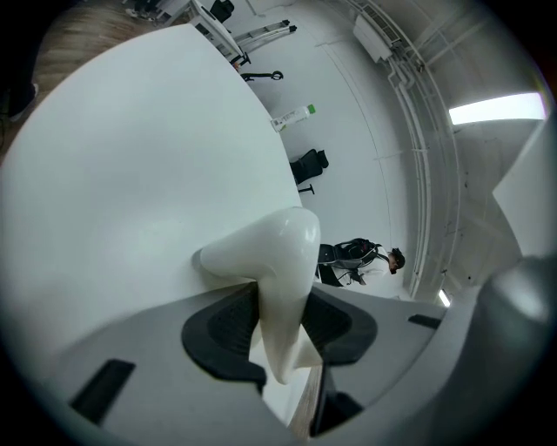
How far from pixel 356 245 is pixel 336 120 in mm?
2158

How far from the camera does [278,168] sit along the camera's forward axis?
39.9cm

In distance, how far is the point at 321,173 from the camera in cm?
229.6

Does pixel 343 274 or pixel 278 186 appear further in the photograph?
pixel 343 274

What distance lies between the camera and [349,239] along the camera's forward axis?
109.38 inches

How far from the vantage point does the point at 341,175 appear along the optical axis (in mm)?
2282

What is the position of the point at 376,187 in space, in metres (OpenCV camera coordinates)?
(1.931, -0.676, 2.200)

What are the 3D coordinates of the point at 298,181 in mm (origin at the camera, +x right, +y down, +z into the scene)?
(381, -751, 2369)

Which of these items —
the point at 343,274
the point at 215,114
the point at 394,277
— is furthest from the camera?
the point at 394,277

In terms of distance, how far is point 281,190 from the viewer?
0.371 metres

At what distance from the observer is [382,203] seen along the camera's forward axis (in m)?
2.288

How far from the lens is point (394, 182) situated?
6.762 ft

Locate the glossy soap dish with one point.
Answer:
(271, 248)

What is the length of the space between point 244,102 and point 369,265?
145.8cm

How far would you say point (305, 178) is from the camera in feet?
7.630

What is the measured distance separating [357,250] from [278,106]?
8.765 feet

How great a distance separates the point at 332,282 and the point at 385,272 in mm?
564
